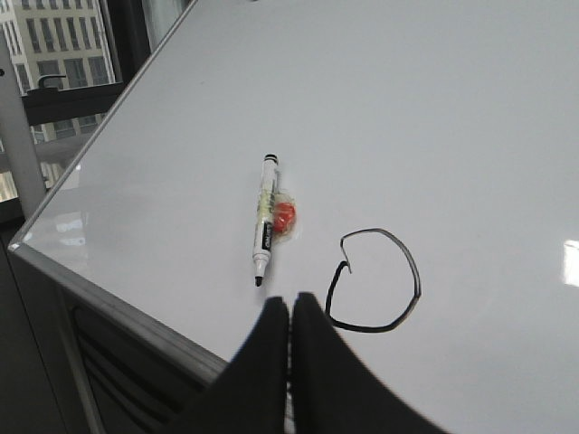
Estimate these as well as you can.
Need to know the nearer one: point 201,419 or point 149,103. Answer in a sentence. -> From the camera's viewpoint, the closer of point 201,419 and point 149,103 is point 201,419.
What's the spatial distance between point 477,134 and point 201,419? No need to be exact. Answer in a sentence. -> Point 477,134 and point 201,419 sit about 0.33 m from each other.
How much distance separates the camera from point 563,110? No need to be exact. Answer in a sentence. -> Point 563,110 appears at a camera distance of 0.32 m.
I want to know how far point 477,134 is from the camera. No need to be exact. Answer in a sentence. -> In this image, the depth of point 477,134 is roughly 0.35 m.
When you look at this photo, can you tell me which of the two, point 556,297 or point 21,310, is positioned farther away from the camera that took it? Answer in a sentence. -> Ranking point 556,297 and point 21,310 by depth, the farther comes out as point 21,310.
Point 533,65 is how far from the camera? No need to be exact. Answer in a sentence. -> Measured from the camera, point 533,65 is 0.35 m away.
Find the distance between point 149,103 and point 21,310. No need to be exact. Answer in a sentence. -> As the crow flies, point 149,103 to point 21,310 is 0.54 m.
